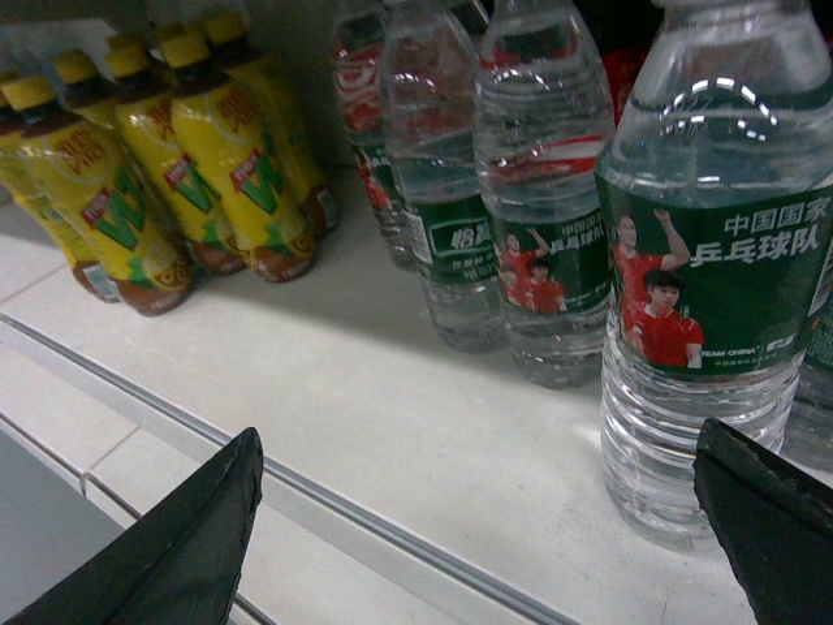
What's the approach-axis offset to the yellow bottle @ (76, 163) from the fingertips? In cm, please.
31.9 cm

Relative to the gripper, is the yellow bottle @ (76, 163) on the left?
yep

